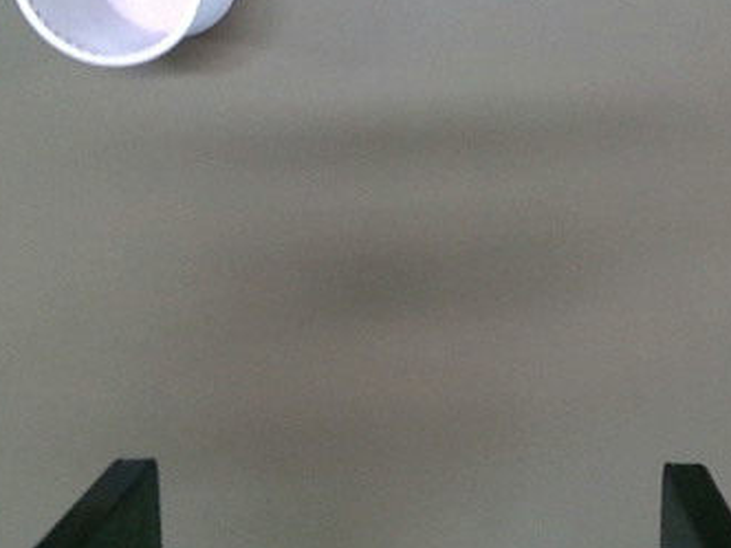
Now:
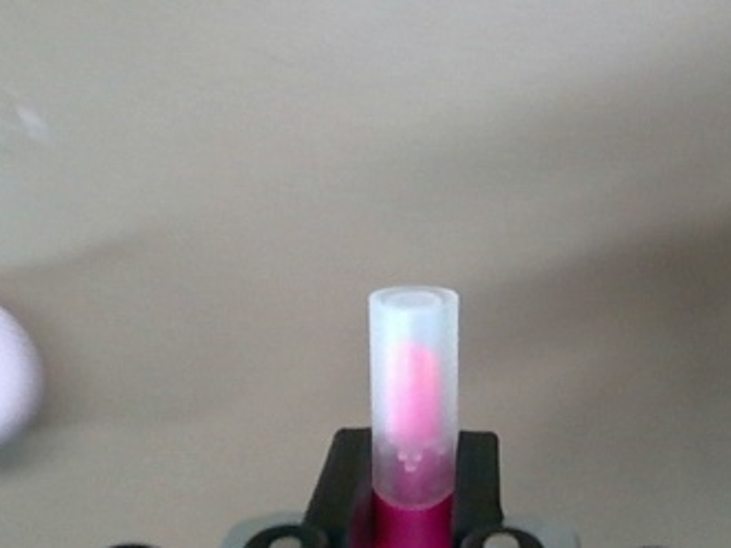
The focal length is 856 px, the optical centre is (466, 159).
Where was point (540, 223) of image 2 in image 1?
out of view
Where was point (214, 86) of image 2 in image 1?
out of view
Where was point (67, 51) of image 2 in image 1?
out of view
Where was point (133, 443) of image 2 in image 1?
[296, 69]
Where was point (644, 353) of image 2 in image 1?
[699, 102]
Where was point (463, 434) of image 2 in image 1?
on the gripper
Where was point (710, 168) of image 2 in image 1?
out of view
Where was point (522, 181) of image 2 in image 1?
out of view
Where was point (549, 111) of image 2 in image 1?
out of view
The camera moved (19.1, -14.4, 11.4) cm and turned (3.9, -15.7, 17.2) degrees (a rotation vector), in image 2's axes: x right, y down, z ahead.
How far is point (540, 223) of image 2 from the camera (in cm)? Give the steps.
Same point in image 1: out of view, so can't triangulate
Estimated depth ~ 35.2 cm
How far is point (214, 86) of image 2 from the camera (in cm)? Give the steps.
Same point in image 1: out of view, so can't triangulate
Estimated depth ~ 36.3 cm
